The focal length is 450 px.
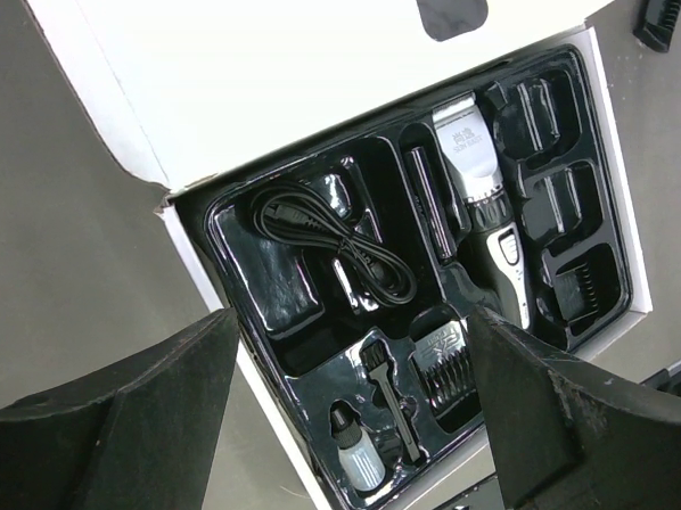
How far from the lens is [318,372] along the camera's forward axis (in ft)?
0.73

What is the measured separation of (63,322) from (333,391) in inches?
5.52

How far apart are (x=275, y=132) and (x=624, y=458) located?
0.17m

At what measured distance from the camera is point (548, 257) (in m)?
0.28

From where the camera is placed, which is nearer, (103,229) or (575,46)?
(103,229)

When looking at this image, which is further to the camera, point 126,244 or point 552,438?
point 126,244

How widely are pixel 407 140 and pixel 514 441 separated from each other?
0.17m

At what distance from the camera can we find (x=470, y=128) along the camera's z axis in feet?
0.86

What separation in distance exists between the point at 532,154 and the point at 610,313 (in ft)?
0.43

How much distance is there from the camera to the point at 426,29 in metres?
0.22

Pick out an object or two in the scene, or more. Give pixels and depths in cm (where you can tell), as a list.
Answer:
- black-and-silver clipper (485, 205): 26.2 cm
- coiled black cord (343, 245)
- small brush (394, 399): 24.7 cm
- little bottle (357, 455): 23.8 cm

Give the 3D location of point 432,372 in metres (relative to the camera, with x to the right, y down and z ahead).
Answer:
(0.054, 0.070, 0.262)

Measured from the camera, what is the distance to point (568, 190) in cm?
29.3

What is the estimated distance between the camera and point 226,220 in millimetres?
242

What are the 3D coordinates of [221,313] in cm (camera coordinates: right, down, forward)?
(-3.6, 1.8, 13.6)

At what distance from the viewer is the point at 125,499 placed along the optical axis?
7.8 centimetres

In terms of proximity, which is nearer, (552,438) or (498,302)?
(552,438)

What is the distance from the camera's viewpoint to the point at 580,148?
28.4 centimetres
